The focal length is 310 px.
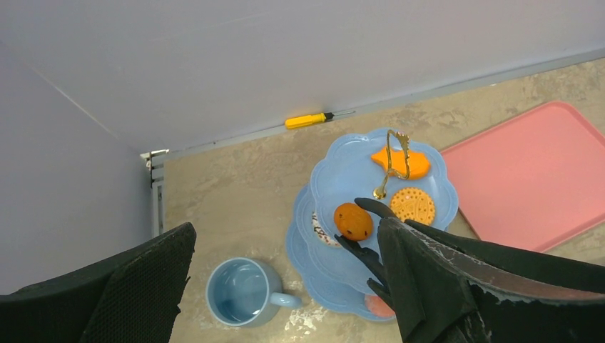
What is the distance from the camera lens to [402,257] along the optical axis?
4.99 inches

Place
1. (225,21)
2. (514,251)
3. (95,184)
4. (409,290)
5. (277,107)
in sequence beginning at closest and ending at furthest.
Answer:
(409,290) < (514,251) < (225,21) < (95,184) < (277,107)

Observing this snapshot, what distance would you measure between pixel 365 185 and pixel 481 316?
27.4cm

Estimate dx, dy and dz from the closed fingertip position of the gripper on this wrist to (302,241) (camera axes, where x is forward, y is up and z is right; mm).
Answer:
(363, -87, 0)

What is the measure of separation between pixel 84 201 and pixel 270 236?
0.289 metres

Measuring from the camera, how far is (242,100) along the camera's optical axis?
565 mm

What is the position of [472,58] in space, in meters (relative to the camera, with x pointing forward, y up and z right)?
(0.592, 0.226, 0.323)

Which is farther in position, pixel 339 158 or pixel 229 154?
pixel 229 154

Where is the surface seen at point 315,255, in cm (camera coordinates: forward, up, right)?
(40.6, -10.7, 1.1)

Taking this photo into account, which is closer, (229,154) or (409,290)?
(409,290)

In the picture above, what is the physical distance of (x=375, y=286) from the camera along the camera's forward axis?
236mm

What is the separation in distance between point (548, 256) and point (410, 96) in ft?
1.703

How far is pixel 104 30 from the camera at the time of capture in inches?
15.60

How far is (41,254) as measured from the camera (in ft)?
1.199

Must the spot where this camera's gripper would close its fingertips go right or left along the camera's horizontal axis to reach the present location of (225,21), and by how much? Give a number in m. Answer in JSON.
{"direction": "left", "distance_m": 0.106}

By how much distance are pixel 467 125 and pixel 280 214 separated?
399 mm

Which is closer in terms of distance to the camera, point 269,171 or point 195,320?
point 195,320

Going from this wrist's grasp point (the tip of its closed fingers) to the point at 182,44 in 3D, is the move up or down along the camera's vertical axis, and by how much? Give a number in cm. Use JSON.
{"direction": "up", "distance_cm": 21.2}

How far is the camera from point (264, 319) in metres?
0.446

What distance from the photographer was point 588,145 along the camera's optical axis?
55.1cm

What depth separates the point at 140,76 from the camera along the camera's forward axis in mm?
472

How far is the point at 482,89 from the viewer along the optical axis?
2.041 ft

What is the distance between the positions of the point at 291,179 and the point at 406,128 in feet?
0.809

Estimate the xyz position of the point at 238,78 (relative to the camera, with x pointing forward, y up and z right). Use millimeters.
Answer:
(515, 162, -115)

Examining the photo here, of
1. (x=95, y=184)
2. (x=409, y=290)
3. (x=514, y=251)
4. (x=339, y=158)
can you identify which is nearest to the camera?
(x=409, y=290)

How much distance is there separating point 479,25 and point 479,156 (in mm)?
227

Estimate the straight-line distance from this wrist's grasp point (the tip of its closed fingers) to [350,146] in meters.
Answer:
0.227
